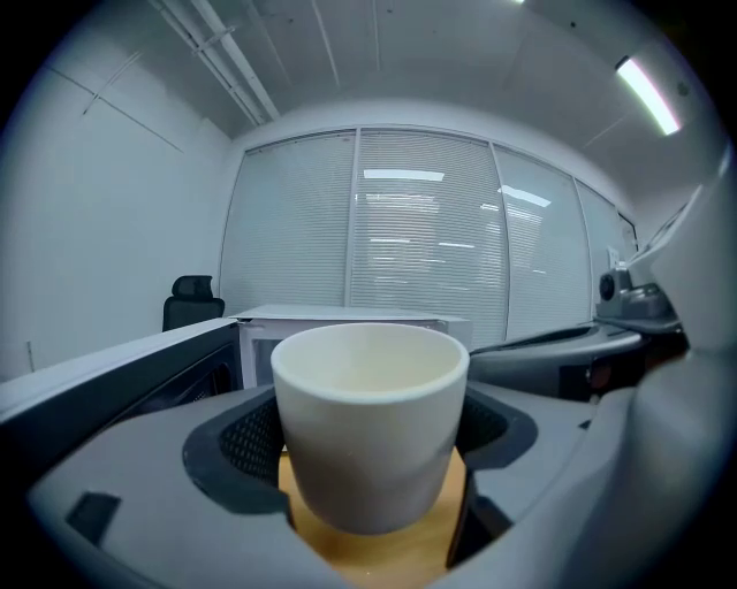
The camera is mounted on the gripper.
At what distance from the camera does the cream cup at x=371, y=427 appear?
5.5 centimeters

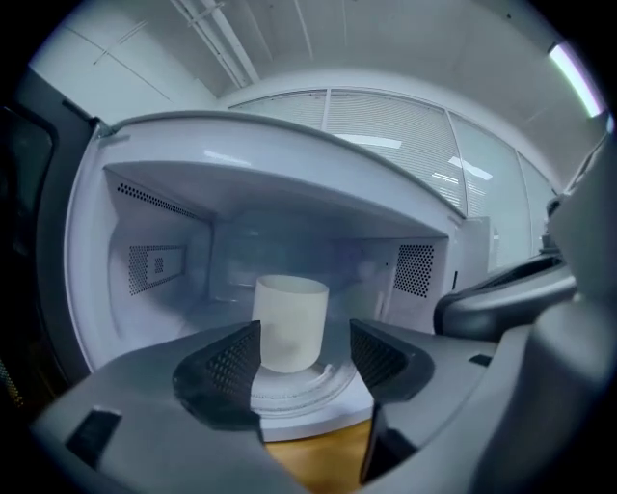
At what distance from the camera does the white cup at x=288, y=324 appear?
12.6 centimeters

